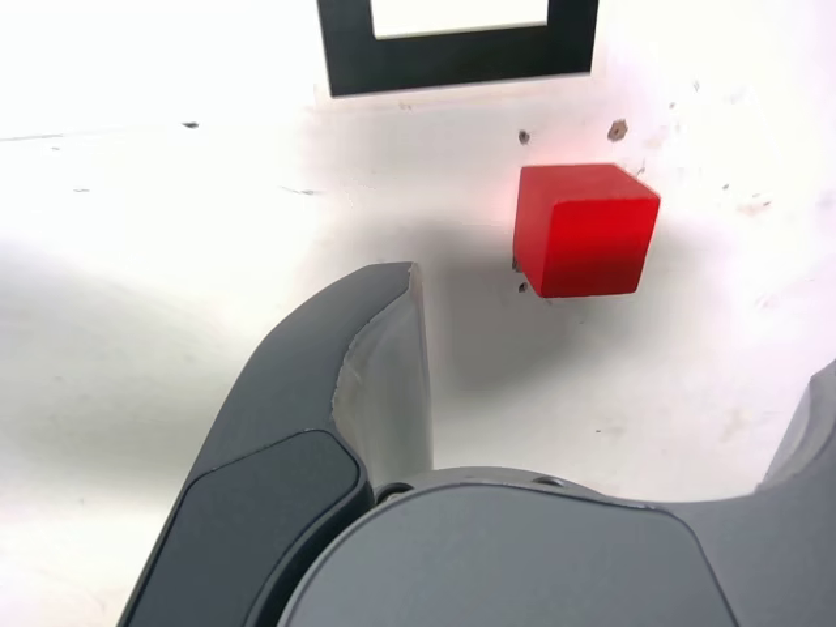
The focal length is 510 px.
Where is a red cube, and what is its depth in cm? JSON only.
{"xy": [584, 216], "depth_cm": 17.9}
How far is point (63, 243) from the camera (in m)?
0.207
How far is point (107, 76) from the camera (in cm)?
17.5
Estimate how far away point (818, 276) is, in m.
0.252
